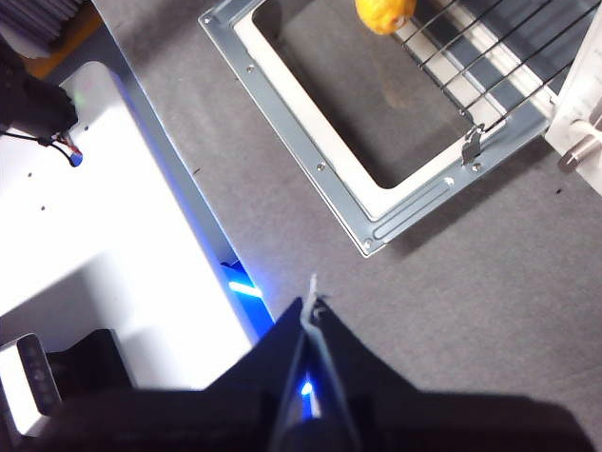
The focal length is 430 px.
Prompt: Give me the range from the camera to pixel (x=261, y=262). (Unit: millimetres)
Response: roughly 403 millimetres

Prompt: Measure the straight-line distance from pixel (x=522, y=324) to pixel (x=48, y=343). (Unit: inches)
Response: roughly 18.3 inches

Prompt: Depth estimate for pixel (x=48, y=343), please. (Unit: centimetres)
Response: roughly 46.7 centimetres

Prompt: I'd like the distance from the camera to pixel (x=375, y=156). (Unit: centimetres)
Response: roughly 38.5 centimetres

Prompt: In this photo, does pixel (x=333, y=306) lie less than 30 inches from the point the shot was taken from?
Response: yep

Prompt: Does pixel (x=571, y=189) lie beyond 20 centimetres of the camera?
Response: yep

